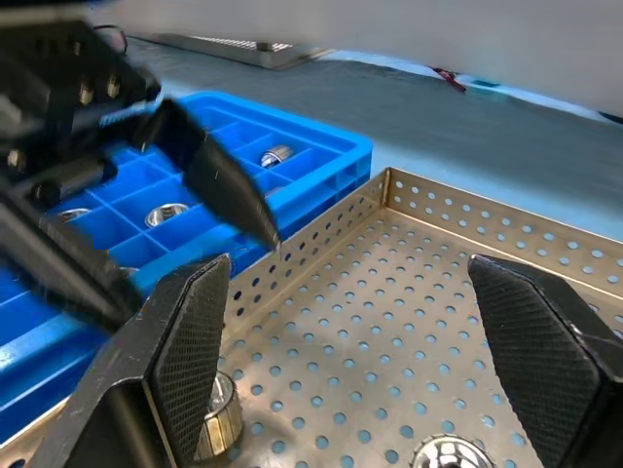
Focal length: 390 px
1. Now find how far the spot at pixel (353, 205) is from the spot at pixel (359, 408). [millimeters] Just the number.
150
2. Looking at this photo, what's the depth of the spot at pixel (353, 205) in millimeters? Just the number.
297
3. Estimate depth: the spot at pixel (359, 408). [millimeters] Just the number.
199
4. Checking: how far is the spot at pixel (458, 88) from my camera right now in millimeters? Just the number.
614
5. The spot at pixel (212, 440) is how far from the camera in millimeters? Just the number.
169
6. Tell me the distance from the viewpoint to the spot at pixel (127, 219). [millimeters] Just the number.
264
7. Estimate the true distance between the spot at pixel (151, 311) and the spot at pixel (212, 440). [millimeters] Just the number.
127
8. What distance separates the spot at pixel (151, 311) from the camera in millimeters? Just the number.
70
